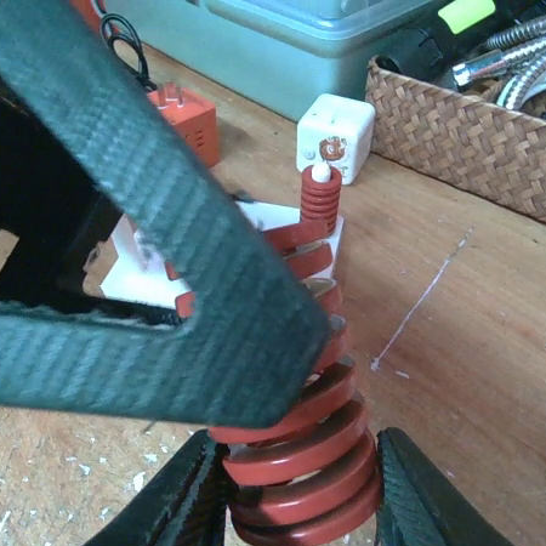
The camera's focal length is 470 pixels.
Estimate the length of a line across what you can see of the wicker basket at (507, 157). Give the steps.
Real size ≈ 7.8 cm
Endpoints: (491, 199), (526, 113)
Apparent size = sqrt((526 - 491)^2 + (199 - 113)^2) = 93 px
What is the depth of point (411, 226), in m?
0.408
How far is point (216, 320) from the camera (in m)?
0.052
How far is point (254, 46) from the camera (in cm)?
46.6
